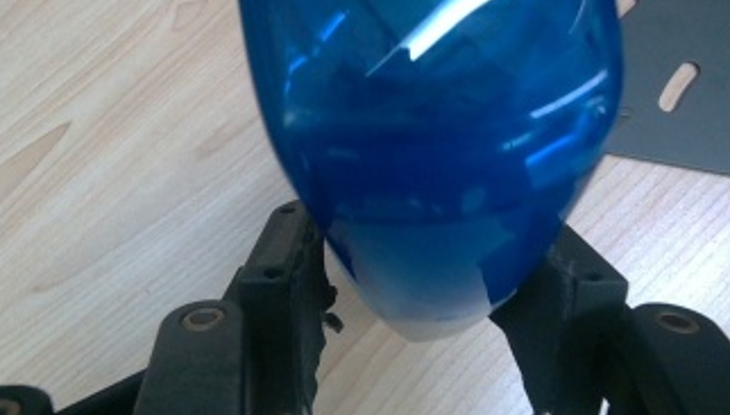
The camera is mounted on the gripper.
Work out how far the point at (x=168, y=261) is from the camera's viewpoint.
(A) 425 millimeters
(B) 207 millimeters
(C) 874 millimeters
B
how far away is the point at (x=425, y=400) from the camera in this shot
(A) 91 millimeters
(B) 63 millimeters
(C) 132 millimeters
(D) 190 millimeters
D
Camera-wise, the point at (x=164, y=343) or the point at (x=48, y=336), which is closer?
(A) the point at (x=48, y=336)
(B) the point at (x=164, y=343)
B
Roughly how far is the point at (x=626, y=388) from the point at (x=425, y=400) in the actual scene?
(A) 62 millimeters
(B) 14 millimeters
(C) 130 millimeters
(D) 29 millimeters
C
